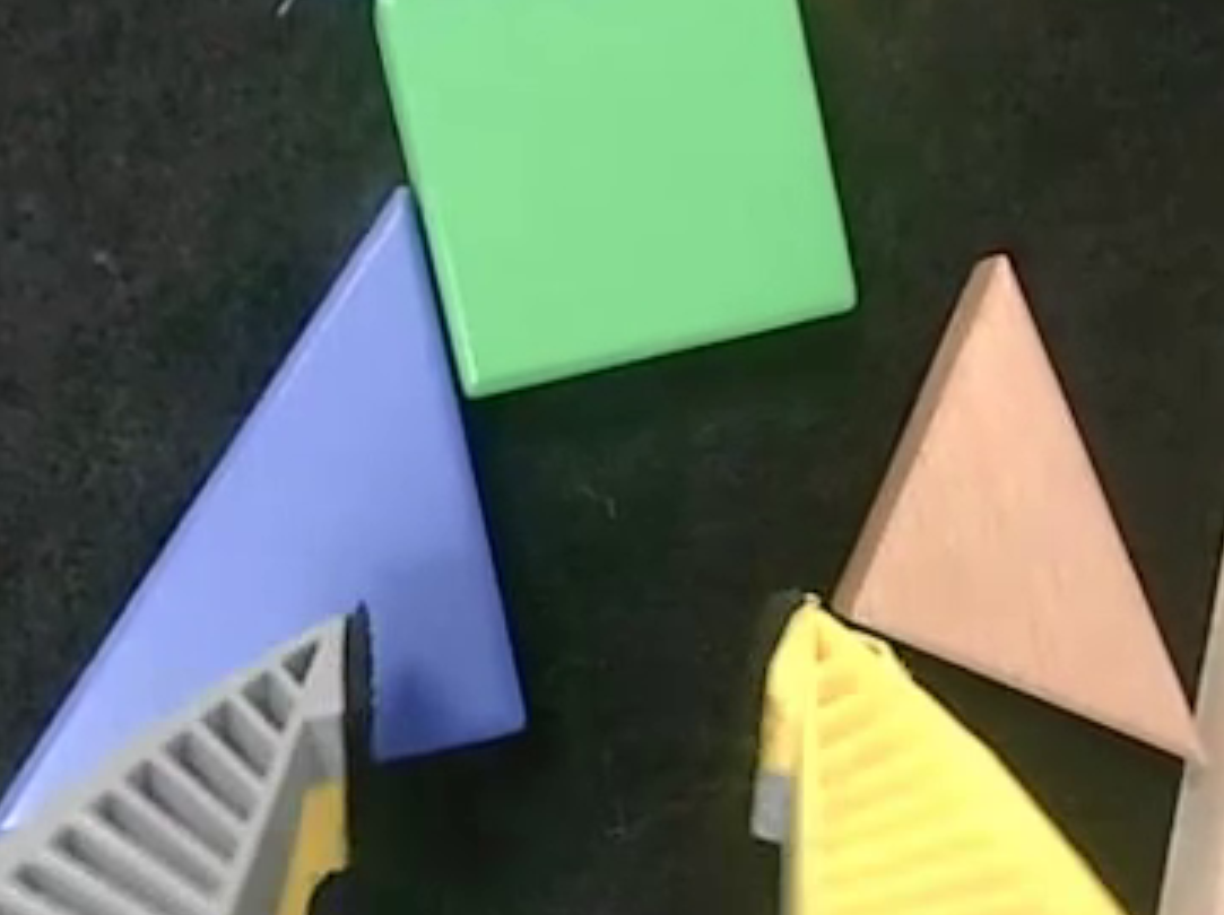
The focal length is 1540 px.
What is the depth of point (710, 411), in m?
0.141
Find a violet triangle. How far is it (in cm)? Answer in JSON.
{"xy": [327, 554], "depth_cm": 13.1}
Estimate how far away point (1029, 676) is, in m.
0.135
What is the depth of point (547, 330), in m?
0.132
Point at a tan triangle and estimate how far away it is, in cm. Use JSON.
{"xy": [1008, 537], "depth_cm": 13.5}
